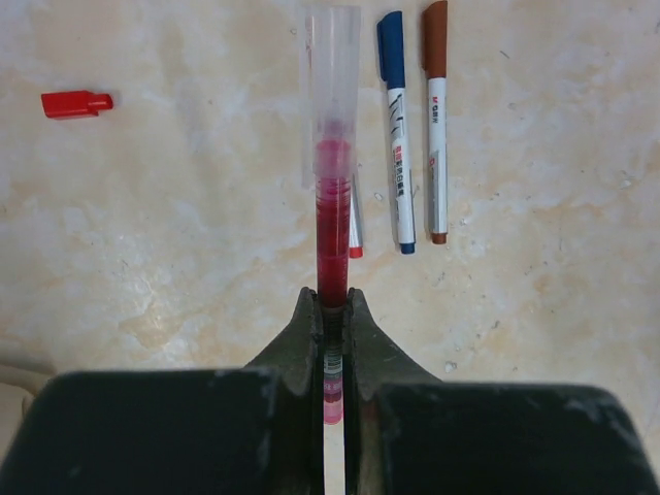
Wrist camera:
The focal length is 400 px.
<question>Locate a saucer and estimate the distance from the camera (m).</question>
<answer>This photo doesn't show any saucer.</answer>
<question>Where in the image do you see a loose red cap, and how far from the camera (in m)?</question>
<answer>74,103, 0.219 m</answer>
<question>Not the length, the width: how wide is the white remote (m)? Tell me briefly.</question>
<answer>I can't spot any white remote.</answer>
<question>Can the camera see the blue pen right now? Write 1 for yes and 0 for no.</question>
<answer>1</answer>
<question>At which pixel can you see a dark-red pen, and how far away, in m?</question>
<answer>435,124, 0.239 m</answer>
